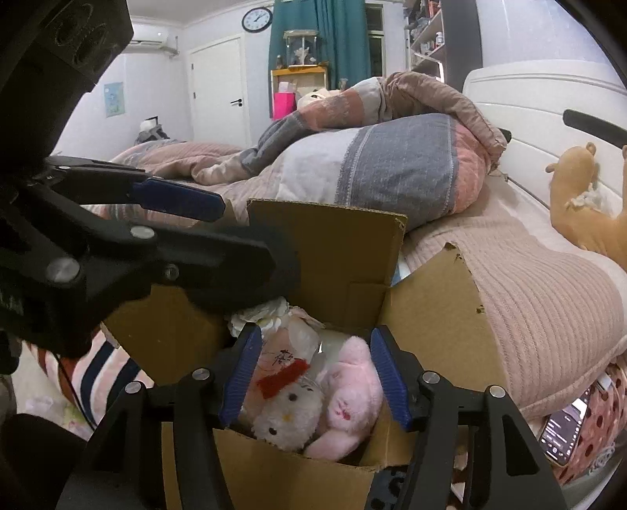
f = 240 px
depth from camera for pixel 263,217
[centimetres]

About 19.6 cm from the camera.

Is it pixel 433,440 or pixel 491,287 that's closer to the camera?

Pixel 433,440 is closer to the camera.

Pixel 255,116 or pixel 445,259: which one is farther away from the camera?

Probably pixel 255,116.

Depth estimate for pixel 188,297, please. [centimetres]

That's 15.0 cm.

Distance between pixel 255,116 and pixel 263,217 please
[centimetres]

roughly 318.8 cm

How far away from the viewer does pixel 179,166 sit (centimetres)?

58.2 cm or so.

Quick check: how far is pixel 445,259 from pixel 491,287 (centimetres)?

About 14.5 cm, straight-line.

